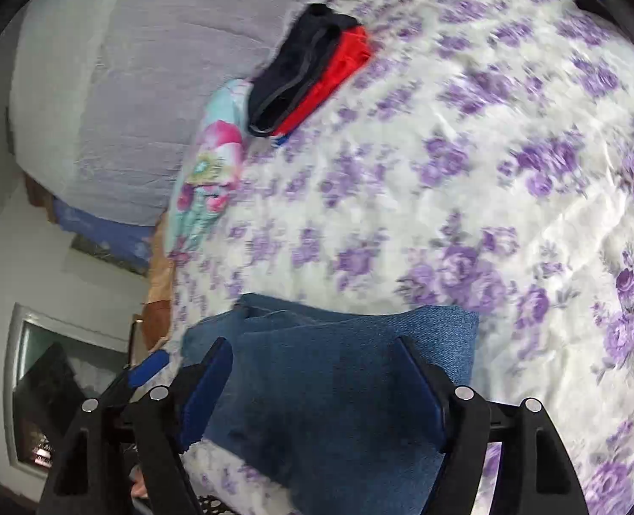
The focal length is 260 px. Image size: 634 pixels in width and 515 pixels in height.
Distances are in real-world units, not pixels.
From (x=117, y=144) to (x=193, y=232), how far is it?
572 millimetres

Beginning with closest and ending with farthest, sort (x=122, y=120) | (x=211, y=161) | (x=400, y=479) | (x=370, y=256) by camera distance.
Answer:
(x=400, y=479), (x=370, y=256), (x=211, y=161), (x=122, y=120)

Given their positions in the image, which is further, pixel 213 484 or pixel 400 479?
pixel 213 484

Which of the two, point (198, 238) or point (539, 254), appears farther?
point (198, 238)

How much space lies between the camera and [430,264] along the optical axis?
0.15 metres

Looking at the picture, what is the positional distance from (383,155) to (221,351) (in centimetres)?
20.1

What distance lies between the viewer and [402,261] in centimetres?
17.1

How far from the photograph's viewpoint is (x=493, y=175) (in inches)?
5.11

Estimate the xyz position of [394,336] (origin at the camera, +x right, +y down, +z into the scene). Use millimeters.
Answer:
(40, 40, 125)

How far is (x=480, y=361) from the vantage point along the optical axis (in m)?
0.11

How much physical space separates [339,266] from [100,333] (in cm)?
192.8

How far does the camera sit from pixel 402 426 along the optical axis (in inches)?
4.20

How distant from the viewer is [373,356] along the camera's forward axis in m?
0.13

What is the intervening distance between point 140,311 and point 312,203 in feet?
5.97

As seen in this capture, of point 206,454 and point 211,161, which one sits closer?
point 206,454

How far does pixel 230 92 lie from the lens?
1.990ft

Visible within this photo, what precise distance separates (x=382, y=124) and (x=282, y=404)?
25.9cm

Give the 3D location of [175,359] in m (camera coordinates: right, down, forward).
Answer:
(-0.364, 0.258, 0.564)

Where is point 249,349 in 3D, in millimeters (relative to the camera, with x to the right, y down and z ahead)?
(-56, 76, 204)

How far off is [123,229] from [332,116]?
147.2cm

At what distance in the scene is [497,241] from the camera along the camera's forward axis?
120 millimetres

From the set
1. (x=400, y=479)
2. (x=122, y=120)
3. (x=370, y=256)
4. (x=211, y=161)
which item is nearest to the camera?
(x=400, y=479)

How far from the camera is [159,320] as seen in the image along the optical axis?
2.422 ft
